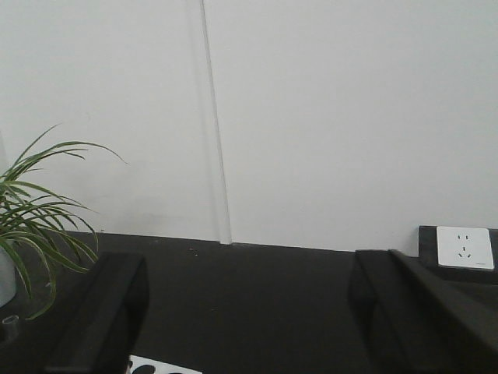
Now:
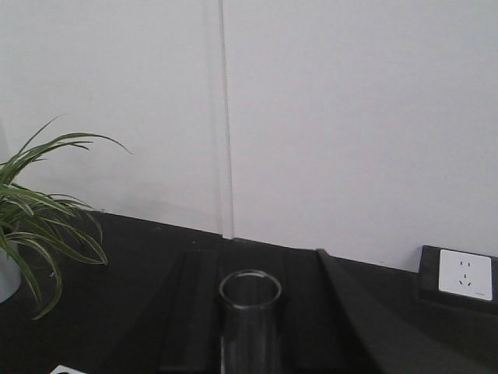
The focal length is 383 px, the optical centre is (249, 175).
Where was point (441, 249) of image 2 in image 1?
[437, 227]
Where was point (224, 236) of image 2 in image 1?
[222, 242]
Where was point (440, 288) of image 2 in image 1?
[440, 263]
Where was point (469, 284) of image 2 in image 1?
[469, 255]
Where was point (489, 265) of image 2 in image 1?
[487, 235]
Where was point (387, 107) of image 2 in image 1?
[366, 89]
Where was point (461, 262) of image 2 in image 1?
[458, 236]
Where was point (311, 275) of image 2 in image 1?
on the gripper
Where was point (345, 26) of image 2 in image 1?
[317, 18]
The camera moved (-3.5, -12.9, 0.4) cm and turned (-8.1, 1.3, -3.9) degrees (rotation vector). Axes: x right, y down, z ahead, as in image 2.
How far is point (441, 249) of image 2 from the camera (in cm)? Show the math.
Same point in image 1: (437, 227)
Lens distortion: small
With the camera's turn undone = (437, 227) rotated by (8.1, -1.3, 3.9) degrees = (422, 184)
Shift in y = 184 - 249 = -65 px
Pixels from centre = 184 - 175 = 9 px
Depth = (focal length × move down - pixels from centre × move ahead) / shift = (383 × (-12.9) - 9 × 0.4) / (-65) = (-4940.7 - 3.6) / (-65) = -4944.3 / (-65) = 76.1 cm
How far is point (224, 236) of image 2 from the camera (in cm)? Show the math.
Same point in image 1: (222, 242)
Lens distortion: small
With the camera's turn undone = (222, 242) rotated by (8.1, -1.3, 3.9) degrees = (211, 185)
Shift in y = 185 - 236 = -51 px
Pixels from centre = 185 - 175 = 10 px
Depth = (focal length × move down - pixels from centre × move ahead) / shift = (383 × (-12.9) - 10 × 0.4) / (-51) = (-4940.7 - 4) / (-51) = -4944.7 / (-51) = 97.0 cm
